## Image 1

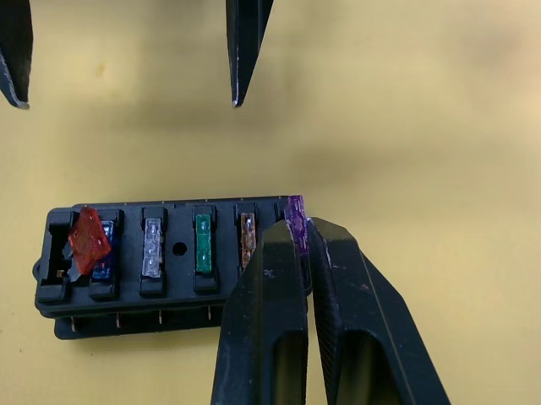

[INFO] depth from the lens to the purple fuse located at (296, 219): 10.4 cm
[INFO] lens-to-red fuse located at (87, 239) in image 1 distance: 10.2 cm
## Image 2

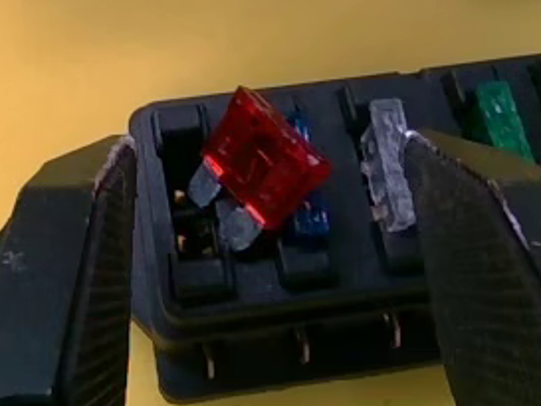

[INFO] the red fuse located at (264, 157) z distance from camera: 11.7 cm
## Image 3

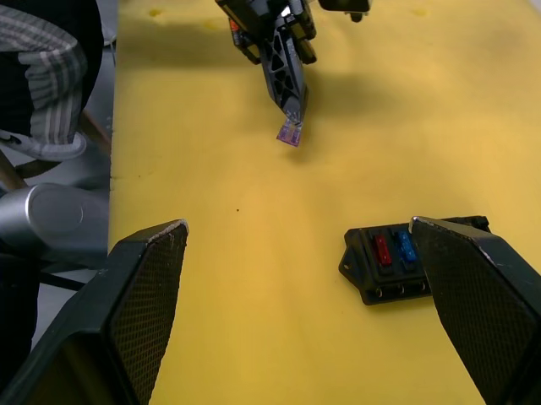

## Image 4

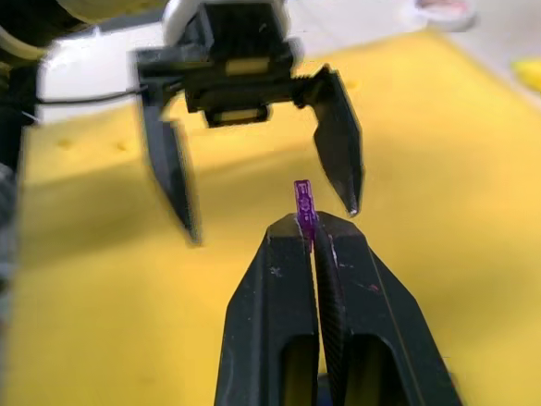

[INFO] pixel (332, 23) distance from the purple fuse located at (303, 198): 47.2 cm
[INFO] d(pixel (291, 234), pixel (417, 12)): 52.9 cm
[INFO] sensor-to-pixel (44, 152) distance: 34.1 cm
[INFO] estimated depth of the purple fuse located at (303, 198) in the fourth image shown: 10.0 cm
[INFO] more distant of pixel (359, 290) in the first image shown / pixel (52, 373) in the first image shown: pixel (52, 373) in the first image shown
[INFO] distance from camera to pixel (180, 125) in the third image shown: 27.2 cm
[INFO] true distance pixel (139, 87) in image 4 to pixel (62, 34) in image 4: 11.2 cm
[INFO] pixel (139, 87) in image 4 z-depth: 15.0 cm
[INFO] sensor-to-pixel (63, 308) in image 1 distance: 10.4 cm
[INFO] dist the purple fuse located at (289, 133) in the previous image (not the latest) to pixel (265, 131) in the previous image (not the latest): 3.2 cm
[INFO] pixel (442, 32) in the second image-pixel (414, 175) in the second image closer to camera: pixel (414, 175) in the second image
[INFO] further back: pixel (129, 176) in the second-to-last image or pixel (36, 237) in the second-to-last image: pixel (36, 237) in the second-to-last image
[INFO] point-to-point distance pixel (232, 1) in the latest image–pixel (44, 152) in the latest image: 27.6 cm
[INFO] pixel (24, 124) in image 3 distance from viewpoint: 71.1 cm
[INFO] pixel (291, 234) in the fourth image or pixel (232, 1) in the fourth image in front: pixel (291, 234) in the fourth image
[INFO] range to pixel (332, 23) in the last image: 49.3 cm
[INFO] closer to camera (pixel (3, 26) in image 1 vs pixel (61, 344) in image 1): pixel (3, 26) in image 1
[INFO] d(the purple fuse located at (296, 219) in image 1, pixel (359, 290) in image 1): 4.1 cm
